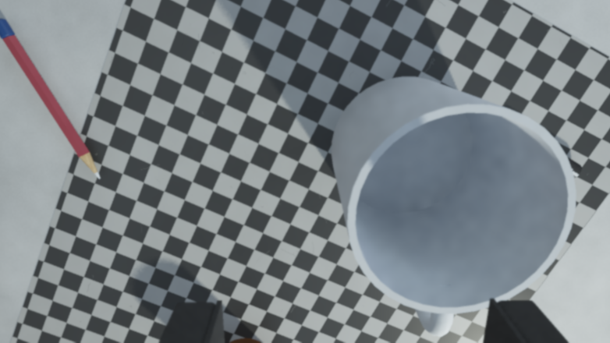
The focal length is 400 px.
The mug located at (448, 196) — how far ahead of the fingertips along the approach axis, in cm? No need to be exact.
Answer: 12
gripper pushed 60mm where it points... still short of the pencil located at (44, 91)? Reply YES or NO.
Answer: YES
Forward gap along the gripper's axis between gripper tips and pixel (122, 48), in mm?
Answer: 124
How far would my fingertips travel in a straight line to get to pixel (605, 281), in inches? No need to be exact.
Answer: 9
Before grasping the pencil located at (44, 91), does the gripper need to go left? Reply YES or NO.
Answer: YES
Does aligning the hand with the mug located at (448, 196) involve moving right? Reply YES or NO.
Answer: YES
